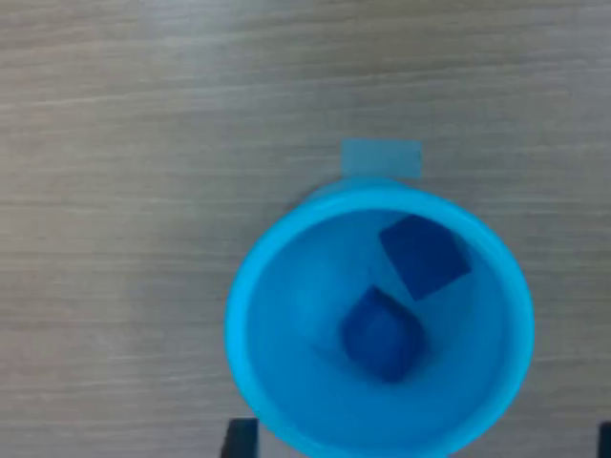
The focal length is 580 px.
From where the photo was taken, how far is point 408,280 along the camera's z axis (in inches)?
9.40

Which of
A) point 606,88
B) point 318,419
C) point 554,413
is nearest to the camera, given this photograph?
point 318,419

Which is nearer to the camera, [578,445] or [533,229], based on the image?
[533,229]

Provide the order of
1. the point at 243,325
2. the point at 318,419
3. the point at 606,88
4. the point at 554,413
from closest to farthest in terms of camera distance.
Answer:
1. the point at 243,325
2. the point at 318,419
3. the point at 606,88
4. the point at 554,413

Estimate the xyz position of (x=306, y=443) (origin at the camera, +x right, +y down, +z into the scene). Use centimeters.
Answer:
(0.1, 7.3, 20.2)

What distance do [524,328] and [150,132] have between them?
0.546 ft

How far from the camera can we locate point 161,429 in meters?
0.289

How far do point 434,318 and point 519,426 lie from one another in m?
0.078

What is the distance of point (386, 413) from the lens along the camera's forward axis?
0.223 m

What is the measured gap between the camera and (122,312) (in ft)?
0.897

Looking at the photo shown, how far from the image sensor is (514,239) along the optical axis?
0.834 feet

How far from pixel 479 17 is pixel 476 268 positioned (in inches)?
3.88

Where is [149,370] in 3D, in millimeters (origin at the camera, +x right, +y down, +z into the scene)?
(-74, 67, 281)

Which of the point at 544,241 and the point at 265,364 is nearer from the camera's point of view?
the point at 265,364

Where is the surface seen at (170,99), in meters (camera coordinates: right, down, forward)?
(-0.056, -0.055, 0.246)

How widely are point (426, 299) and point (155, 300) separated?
0.123m

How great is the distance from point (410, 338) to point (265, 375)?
0.070 m

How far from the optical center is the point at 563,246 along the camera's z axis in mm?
254

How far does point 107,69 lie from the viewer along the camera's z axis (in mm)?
244

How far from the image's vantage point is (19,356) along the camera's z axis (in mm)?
282

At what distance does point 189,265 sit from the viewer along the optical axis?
26.5 centimetres

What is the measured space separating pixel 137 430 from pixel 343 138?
0.175 metres

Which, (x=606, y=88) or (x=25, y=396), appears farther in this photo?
(x=25, y=396)
